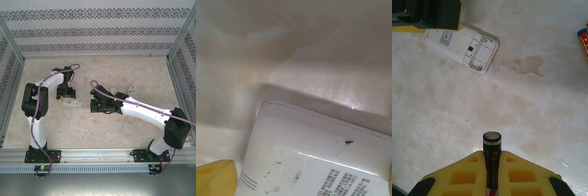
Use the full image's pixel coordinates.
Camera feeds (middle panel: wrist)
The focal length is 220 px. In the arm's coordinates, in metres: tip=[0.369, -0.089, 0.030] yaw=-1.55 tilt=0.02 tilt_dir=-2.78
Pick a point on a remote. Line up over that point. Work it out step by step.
Remote: at (303, 157)
Spot straight below the gripper: (312, 170)
Offset right in the image ≈ -0.004 m
Offset up in the image ≈ 0.007 m
Image right, in the arm's axes = (cos(yaw), sin(yaw)) = (cos(-1.55), sin(-1.55)) = (0.021, -1.000)
Image up, in the arm's axes = (-sin(yaw), cos(yaw)) = (1.000, 0.021)
Move = offset right × image right + offset up × image up = -0.004 × (0.021, -1.000) + 0.007 × (1.000, 0.021) = (0.007, 0.004) m
Target = tip + move = (0.369, -0.089) + (0.007, 0.004) = (0.376, -0.085) m
Length of the move = √(0.007² + 0.004²) = 0.008 m
Lined up before the move (within 0.02 m)? 0.008 < 0.02, so yes
